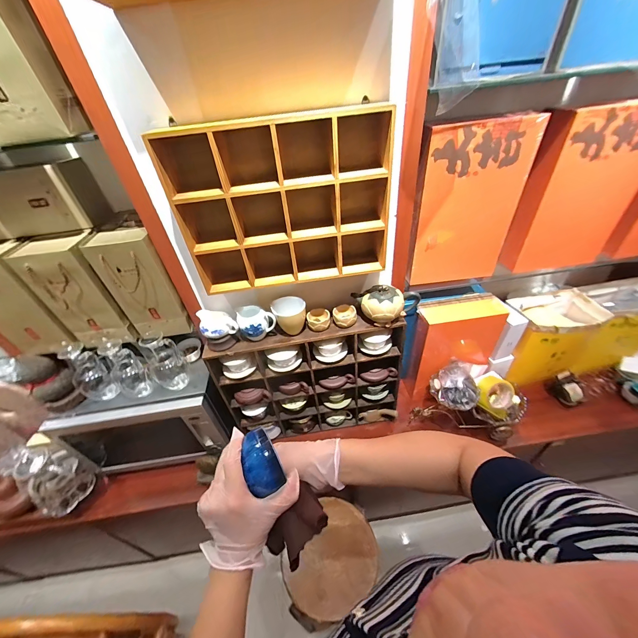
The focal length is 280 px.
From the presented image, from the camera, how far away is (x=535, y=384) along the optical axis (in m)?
0.984

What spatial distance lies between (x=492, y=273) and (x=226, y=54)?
2.605 feet

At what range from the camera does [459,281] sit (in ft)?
2.963

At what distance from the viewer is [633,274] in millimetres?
945

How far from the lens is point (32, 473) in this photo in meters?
0.791

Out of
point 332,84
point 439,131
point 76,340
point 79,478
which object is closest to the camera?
point 332,84

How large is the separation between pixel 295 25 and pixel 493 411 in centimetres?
103.5

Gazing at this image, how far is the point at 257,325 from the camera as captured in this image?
0.666 metres

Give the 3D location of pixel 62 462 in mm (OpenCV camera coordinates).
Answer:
(-781, 437, 848)

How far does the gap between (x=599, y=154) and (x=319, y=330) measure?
2.464ft

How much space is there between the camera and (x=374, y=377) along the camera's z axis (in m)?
0.833

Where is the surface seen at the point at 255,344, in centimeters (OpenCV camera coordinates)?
(-16.2, 6.5, 70.8)

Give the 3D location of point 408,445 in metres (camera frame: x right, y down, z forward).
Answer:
(0.126, 0.178, 0.392)

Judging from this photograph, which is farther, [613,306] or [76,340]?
[613,306]

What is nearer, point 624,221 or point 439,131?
point 439,131

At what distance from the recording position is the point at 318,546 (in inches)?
33.45

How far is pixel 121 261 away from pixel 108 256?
0.079 ft

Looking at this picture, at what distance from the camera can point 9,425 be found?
0.942m

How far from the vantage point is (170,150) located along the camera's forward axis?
0.505 meters

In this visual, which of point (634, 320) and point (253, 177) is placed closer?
point (253, 177)

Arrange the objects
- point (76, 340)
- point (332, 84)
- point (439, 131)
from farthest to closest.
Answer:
point (76, 340) > point (439, 131) > point (332, 84)

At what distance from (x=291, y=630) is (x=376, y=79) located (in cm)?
171.2

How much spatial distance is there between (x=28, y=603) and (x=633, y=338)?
2655mm
